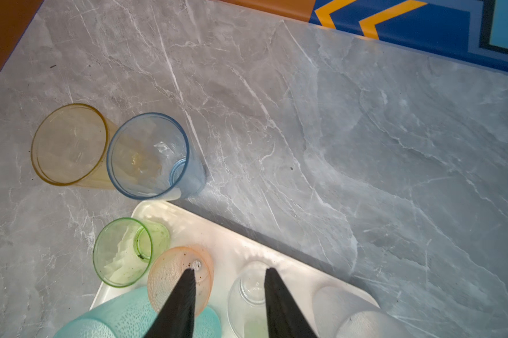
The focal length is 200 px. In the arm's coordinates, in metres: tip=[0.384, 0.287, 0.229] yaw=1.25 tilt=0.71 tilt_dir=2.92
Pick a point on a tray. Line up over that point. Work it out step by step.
Tray: at (232, 250)
Where the gripper would land: (243, 236)
Offset right in the image ~ -0.016 m
Offset up in the image ~ -0.020 m
Image right, in the arm's axes = (cos(yaw), sin(yaw)) = (cos(1.25), sin(1.25)) = (0.315, 0.949)
Image up, in the arm's axes = (-sin(yaw), cos(yaw)) = (-0.949, 0.315)
Move = offset right * image right + offset up * image up = -0.016 * (0.315, 0.949) + (-0.020) * (-0.949, 0.315) = (0.014, -0.021) m
Goal = tip + move = (0.384, 0.287) + (0.014, -0.021) = (0.398, 0.266) m
Distance to move = sqrt(0.014**2 + (-0.021)**2) = 0.025 m
Lined up to begin with (within 0.02 m)? 0.025 >= 0.02, so no
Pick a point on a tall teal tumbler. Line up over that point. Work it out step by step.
Tall teal tumbler: at (117, 323)
Where the gripper would land: (243, 236)
Offset right in the image ~ -0.121 m
Offset up in the image ~ -0.068 m
Image right, in the arm's axes = (cos(yaw), sin(yaw)) = (cos(1.25), sin(1.25)) = (0.315, 0.949)
Image up, in the arm's axes = (-sin(yaw), cos(yaw)) = (-0.949, 0.315)
Move = offset right * image right + offset up * image up = -0.121 * (0.315, 0.949) + (-0.068) * (-0.949, 0.315) = (0.026, -0.136) m
Goal = tip + move = (0.384, 0.287) + (0.026, -0.136) = (0.410, 0.151) m
Distance to move = sqrt(0.026**2 + (-0.136)**2) = 0.138 m
Lined up to begin with (within 0.02 m)? 0.138 >= 0.02, so no
